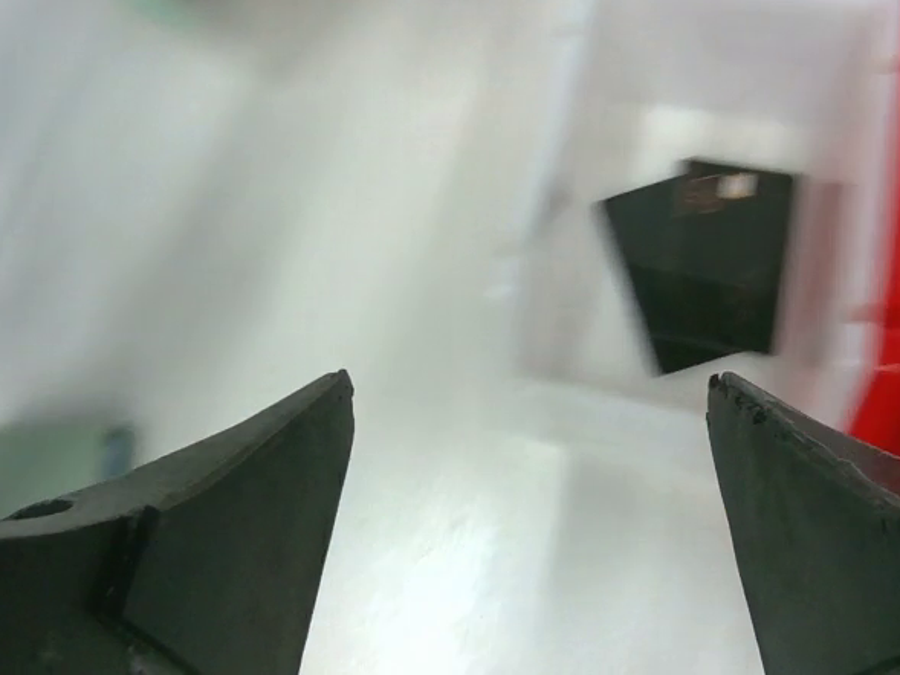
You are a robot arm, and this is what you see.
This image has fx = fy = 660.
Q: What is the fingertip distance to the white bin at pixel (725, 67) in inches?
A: Around 7.4 inches
